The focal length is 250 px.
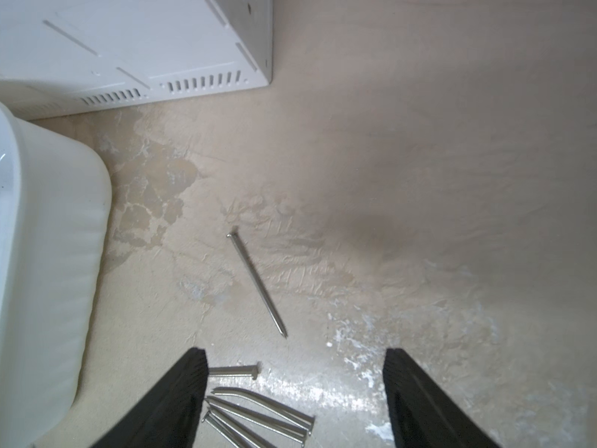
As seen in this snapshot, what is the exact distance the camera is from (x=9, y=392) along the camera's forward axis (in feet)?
0.509

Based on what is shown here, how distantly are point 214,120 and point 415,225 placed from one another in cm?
15.1

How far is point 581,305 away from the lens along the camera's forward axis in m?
0.127

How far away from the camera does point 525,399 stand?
133mm

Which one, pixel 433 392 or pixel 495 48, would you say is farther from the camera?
pixel 495 48

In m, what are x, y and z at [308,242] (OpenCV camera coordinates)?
(0.006, 0.011, 0.163)

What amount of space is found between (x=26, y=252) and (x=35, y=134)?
0.070 meters

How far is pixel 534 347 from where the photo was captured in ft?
0.433

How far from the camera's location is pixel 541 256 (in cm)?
13.1

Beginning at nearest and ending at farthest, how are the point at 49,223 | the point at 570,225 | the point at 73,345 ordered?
1. the point at 570,225
2. the point at 49,223
3. the point at 73,345

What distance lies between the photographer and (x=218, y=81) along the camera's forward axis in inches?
6.45

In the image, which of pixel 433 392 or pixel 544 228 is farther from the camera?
pixel 544 228

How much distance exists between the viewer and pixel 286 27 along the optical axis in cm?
16.8

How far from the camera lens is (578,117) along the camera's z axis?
5.05 inches

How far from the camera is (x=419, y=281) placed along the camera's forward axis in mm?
146

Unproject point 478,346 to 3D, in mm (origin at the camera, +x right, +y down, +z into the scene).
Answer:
(98, 62, 138)

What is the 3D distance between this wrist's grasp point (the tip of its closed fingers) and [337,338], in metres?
0.069

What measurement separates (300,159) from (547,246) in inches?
5.56

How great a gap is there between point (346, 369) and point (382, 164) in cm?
11.9

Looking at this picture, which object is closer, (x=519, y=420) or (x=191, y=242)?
(x=519, y=420)

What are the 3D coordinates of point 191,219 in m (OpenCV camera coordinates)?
(-0.080, -0.003, 0.186)

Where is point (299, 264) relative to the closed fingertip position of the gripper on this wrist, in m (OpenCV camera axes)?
(0.001, -0.026, 0.069)

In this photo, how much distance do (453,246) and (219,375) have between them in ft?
0.561

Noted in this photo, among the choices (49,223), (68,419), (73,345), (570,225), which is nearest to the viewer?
(570,225)

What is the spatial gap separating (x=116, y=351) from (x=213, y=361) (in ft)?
0.295

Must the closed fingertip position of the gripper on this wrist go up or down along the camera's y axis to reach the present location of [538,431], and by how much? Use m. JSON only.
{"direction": "down", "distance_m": 0.049}

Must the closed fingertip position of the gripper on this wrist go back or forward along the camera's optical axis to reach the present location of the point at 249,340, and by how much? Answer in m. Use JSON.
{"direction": "forward", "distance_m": 0.077}
